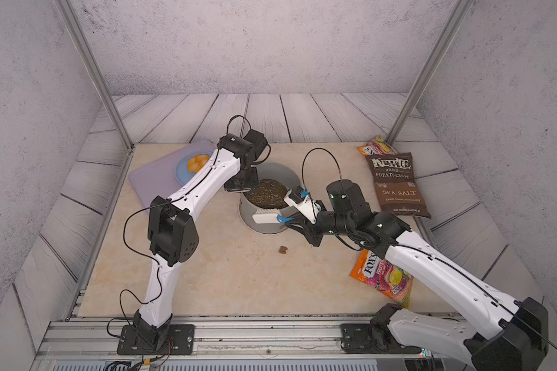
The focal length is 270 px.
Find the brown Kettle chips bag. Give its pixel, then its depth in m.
(399, 195), 1.030 m
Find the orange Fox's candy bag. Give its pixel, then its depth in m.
(377, 147), 1.175 m
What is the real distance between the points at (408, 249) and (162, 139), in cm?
104.6
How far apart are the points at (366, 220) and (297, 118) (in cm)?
66.5
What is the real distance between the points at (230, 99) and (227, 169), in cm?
55.8
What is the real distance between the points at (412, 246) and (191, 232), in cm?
41.1
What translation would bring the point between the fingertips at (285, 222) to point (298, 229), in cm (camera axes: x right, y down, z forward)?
2.9, 1.3, -3.0
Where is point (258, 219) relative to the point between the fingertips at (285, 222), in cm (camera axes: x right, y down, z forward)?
-7.1, 0.7, 7.0
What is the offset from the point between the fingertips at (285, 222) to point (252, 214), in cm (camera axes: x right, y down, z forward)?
-9.0, -0.8, 7.0
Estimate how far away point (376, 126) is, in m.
1.207
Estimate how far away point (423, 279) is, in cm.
48.4
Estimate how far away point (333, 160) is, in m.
0.570
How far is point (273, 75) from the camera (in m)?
1.019
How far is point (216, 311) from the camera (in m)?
0.801
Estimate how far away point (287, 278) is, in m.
0.858
